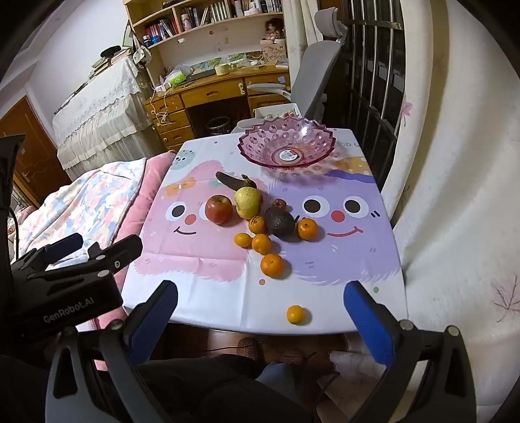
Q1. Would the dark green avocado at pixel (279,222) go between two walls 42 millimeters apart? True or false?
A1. false

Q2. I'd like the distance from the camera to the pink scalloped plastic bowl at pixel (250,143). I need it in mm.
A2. 576 millimeters

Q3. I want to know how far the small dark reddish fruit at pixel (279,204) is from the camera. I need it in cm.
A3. 45.7 centimeters

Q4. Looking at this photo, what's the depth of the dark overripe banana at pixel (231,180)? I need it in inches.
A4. 20.3 inches

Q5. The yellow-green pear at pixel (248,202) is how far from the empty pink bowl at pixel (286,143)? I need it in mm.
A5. 316 millimeters

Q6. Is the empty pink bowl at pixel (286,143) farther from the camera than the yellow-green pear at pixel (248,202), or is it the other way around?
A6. the empty pink bowl

